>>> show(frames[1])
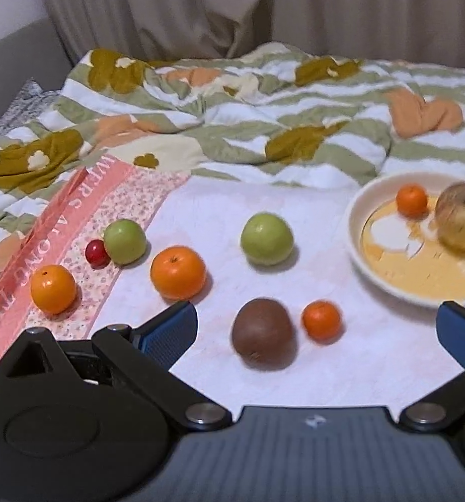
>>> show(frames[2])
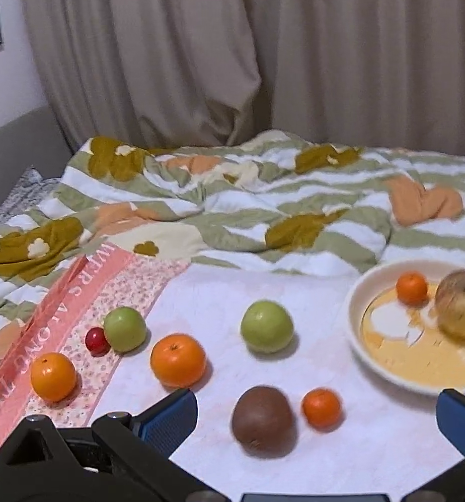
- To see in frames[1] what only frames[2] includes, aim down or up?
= up
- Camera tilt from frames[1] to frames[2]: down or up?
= up
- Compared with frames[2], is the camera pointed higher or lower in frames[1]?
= lower
